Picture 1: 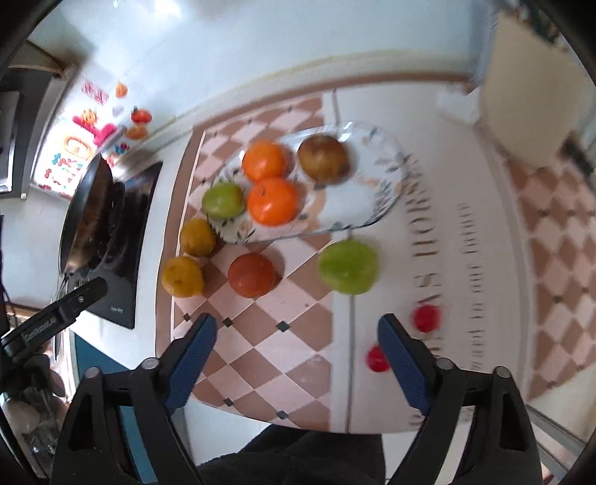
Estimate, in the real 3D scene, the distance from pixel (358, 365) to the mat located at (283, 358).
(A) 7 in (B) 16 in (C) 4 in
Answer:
(C)
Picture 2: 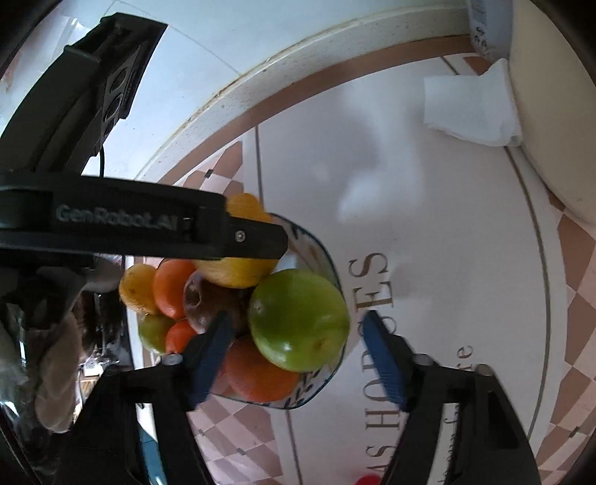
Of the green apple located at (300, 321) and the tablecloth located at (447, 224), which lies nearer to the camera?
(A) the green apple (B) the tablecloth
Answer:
(A)
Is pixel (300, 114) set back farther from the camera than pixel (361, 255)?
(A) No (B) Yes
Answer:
(B)
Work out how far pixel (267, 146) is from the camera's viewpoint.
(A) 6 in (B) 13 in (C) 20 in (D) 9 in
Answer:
(D)
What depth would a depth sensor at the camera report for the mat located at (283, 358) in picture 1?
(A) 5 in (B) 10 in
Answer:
(B)
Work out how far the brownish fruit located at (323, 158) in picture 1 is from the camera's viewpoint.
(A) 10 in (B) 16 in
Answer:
(A)
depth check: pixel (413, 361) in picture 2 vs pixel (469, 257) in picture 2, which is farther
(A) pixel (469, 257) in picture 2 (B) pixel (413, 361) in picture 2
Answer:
(A)
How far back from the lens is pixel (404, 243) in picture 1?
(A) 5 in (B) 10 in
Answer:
(B)
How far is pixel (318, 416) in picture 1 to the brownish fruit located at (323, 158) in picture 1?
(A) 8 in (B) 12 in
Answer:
(B)
